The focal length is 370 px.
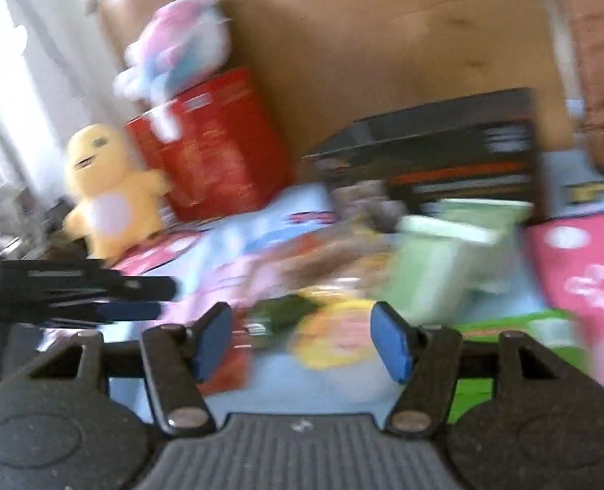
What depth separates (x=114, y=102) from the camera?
0.757 metres

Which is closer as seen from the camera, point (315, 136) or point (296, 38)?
point (296, 38)

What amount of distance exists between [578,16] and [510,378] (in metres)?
0.435

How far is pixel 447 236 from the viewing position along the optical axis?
22.4 cm

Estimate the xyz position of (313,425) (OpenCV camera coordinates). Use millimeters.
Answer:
(2, 30, 57)

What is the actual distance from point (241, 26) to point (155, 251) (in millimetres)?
371

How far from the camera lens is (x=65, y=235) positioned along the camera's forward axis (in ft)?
2.489

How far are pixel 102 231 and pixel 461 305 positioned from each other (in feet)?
1.790

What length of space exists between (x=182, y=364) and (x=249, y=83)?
52.4 cm

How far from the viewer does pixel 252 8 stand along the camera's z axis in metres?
0.474

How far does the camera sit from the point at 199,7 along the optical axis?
17.33 inches

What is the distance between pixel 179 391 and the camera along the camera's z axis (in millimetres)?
66

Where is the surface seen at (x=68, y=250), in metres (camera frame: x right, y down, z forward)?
(-0.540, 0.021, 0.752)

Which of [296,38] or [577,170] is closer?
[577,170]

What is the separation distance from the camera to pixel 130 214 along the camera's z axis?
21.68 inches

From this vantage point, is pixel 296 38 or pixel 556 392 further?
pixel 296 38

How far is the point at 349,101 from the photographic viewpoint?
1.639ft

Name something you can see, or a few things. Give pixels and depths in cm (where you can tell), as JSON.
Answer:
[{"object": "black box", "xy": [431, 149], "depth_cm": 28.5}, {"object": "blurred yellow packet", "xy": [335, 341]}]
